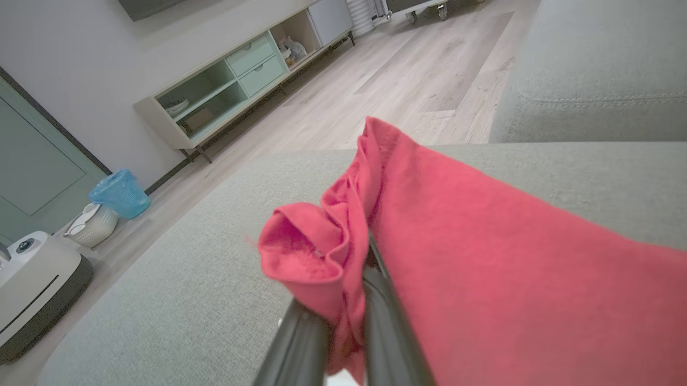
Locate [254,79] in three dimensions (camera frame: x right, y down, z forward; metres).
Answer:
(-0.648, -0.975, 1.901)

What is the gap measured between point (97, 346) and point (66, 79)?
196.7 centimetres

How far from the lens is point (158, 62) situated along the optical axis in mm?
1725

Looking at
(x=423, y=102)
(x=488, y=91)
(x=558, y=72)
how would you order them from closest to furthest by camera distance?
(x=558, y=72)
(x=488, y=91)
(x=423, y=102)

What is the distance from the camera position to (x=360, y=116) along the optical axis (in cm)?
136.2

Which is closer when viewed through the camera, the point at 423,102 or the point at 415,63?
the point at 423,102

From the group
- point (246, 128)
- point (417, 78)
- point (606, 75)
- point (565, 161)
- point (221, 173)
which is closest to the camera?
point (565, 161)

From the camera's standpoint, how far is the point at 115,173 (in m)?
1.614

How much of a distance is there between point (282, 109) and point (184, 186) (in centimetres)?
90.7

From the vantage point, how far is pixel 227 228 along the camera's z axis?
13.08 inches

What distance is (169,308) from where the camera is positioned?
0.865 feet

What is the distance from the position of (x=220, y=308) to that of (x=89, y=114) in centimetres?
203.8

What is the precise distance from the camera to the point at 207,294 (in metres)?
0.251

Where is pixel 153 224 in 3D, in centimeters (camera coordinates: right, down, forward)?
(-106.6, 6.2, 145.6)

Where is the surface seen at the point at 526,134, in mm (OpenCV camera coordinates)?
(255, -111, 363)

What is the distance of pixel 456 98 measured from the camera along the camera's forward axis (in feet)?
3.621

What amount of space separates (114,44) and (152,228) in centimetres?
118.5

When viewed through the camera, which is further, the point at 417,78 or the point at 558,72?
the point at 417,78

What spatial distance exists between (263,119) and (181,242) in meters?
1.897

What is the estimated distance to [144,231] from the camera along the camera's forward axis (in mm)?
1439

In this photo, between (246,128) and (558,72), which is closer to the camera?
(558,72)

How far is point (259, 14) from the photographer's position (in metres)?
2.189

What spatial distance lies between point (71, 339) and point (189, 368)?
0.810ft
